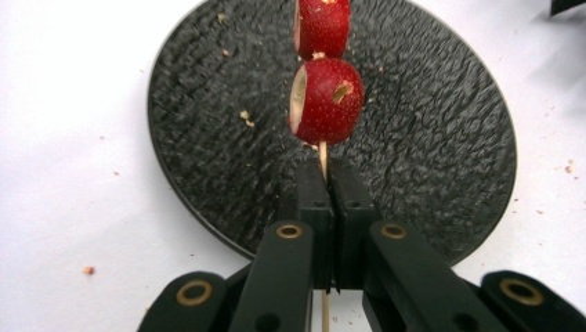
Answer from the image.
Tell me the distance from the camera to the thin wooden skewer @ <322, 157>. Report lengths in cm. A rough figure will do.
It's about 11 centimeters away.
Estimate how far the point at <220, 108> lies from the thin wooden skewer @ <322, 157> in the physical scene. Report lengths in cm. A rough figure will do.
The distance is about 8 centimeters.
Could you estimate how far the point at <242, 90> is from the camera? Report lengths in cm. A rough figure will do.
The point at <242, 90> sits about 17 centimeters away.
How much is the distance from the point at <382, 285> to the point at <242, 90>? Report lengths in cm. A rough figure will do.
It comes to 14 centimeters.
